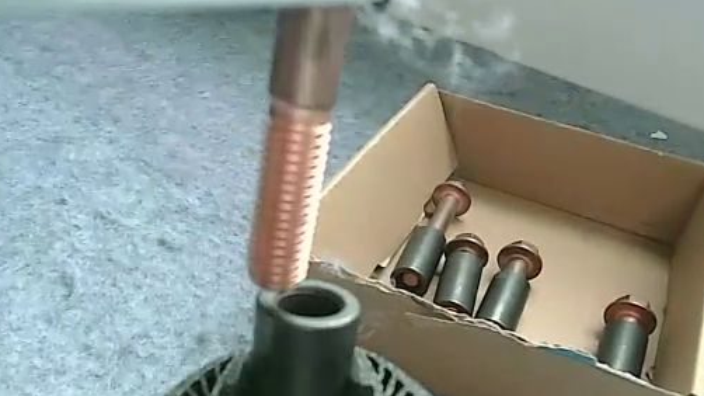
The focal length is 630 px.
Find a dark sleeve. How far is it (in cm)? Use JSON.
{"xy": [303, 330], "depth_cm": 10.2}
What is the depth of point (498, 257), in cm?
29.7
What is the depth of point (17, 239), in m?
0.312
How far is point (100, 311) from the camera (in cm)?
27.8
